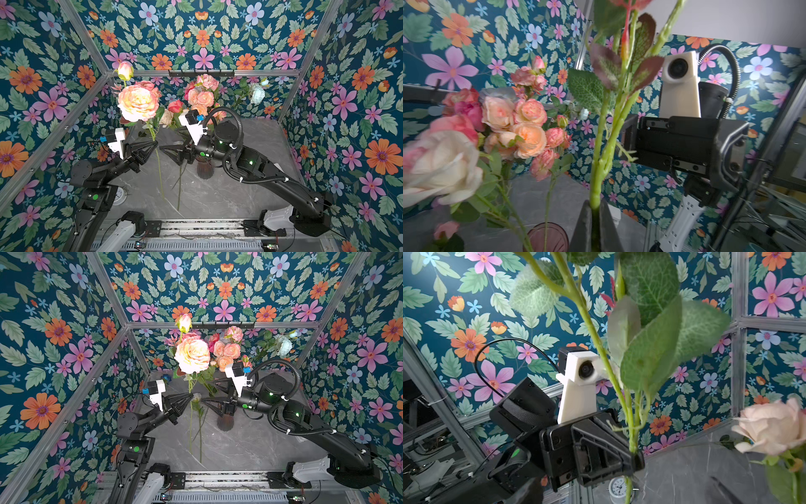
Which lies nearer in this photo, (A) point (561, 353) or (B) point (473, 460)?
(A) point (561, 353)

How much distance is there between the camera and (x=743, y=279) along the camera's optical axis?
0.599 meters

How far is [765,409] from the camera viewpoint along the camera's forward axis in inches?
7.30

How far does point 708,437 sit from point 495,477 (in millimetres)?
761

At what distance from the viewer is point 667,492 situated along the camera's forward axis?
583mm

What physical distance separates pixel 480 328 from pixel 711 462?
85.3 centimetres

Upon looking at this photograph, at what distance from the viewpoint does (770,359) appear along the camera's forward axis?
0.585m

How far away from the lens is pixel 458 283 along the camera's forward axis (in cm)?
49.6

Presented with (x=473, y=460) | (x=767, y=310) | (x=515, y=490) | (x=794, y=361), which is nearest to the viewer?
(x=515, y=490)

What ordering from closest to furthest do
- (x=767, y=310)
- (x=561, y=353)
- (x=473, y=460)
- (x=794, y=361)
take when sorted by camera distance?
1. (x=561, y=353)
2. (x=794, y=361)
3. (x=767, y=310)
4. (x=473, y=460)

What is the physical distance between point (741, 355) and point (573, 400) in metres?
0.758

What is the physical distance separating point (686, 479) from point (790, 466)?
19.60 inches

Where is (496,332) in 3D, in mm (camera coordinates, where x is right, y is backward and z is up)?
(-307, -547, 122)

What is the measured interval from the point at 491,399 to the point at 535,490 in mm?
601

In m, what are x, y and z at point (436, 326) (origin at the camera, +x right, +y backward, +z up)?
(-0.437, -0.514, 0.123)

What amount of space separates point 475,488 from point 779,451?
15.90 inches

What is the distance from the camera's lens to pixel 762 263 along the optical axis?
1.756ft

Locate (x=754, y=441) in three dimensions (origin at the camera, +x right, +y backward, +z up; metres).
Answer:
(0.167, -0.186, -0.066)

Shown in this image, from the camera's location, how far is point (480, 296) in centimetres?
51.4

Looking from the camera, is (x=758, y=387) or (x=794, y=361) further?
(x=758, y=387)

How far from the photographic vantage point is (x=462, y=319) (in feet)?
1.706

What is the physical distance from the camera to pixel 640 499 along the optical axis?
1.942 ft

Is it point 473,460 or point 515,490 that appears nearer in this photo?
point 515,490
